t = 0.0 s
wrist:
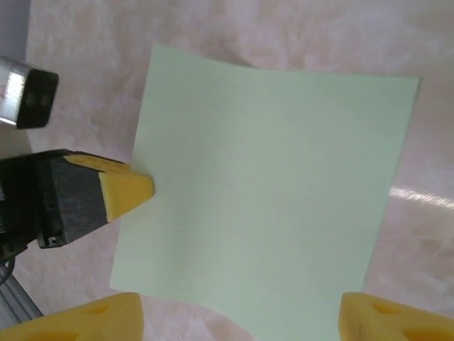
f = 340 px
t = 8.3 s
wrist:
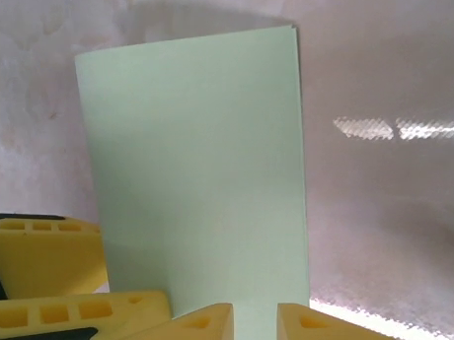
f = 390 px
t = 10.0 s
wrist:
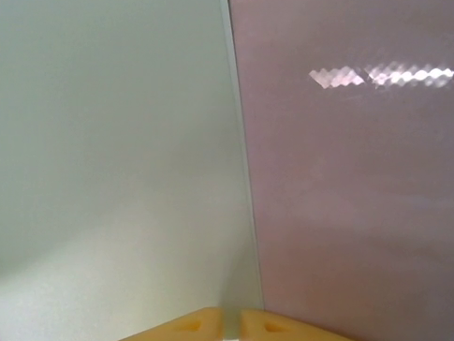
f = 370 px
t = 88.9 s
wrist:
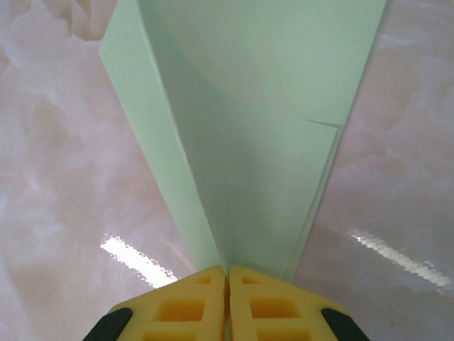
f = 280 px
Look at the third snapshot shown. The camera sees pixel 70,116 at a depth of 3.3 in.
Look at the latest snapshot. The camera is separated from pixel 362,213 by 3.4 in.
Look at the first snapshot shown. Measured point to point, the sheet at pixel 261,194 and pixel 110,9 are 12.2 in apart.
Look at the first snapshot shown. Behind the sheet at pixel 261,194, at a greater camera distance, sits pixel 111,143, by 5.8 in.
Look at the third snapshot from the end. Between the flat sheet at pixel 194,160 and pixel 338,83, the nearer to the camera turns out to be pixel 338,83.
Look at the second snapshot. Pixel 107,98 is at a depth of 5.6 in.
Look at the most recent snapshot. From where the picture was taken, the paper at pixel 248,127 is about 3.8 in away.
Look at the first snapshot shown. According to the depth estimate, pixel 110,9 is 15.9 in from the camera.
